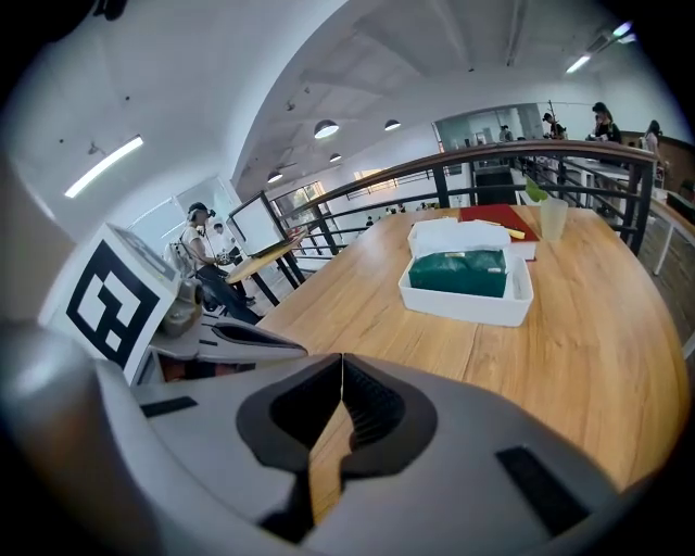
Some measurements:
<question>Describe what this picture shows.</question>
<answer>A fisheye view past a grey gripper with black fingers shows a wooden table holding a white tray with a green item in it, a red item and a cup with a green leaf, with railings and people in a bright room behind.</answer>
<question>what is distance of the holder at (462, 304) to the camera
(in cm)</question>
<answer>Somewhere near 22.5 cm.</answer>
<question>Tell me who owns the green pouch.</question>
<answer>Can't tell from the photo.</answer>
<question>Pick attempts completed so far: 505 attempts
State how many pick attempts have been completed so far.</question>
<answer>505 attempts.</answer>
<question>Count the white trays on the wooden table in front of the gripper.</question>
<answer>One white tray.</answer>
